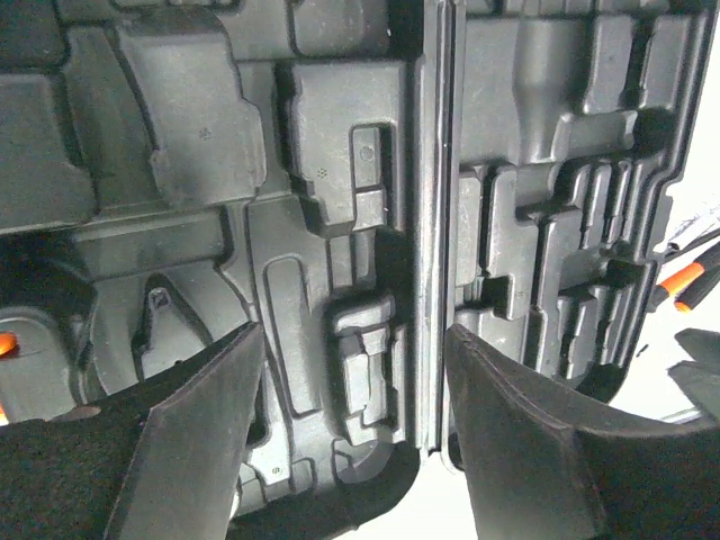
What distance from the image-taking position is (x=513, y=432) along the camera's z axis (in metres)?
0.083

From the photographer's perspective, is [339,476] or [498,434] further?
[339,476]

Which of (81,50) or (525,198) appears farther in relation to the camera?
(525,198)

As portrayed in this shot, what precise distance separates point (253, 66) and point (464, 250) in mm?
109

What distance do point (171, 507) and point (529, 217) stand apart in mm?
183

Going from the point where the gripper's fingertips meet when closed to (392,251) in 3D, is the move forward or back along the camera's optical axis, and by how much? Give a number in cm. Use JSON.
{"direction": "forward", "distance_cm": 3.5}

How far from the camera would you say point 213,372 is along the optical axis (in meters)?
0.100

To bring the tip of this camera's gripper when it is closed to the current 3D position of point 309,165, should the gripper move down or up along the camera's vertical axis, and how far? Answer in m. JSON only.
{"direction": "up", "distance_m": 0.055}

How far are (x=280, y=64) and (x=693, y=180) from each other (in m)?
0.289

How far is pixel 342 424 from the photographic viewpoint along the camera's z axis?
20.9 centimetres

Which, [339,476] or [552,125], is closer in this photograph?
[552,125]

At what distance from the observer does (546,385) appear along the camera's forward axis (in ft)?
0.299

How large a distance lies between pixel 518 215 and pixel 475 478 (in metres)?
0.129

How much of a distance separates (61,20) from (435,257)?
0.471ft

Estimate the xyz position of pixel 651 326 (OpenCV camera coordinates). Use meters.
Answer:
(0.223, 0.039, 0.332)

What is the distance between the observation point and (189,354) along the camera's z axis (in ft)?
0.529

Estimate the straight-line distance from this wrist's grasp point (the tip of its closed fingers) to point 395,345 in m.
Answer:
0.050

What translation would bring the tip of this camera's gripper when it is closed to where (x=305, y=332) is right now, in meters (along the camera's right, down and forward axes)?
(-0.020, 0.005, 0.037)

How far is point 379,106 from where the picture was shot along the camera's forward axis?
149 millimetres

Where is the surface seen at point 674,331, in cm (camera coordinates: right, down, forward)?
(25.3, 4.5, 35.0)

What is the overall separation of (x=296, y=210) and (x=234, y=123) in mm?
43

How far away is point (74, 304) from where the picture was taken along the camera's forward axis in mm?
133

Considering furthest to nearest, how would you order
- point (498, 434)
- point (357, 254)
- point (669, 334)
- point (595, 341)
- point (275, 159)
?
1. point (669, 334)
2. point (595, 341)
3. point (357, 254)
4. point (275, 159)
5. point (498, 434)

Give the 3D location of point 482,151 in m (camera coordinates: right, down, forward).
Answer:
(0.050, -0.052, 0.183)

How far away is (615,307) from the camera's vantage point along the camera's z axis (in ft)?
0.835

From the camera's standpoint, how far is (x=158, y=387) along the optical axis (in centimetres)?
8.8

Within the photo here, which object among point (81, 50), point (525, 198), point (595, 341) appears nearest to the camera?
point (81, 50)
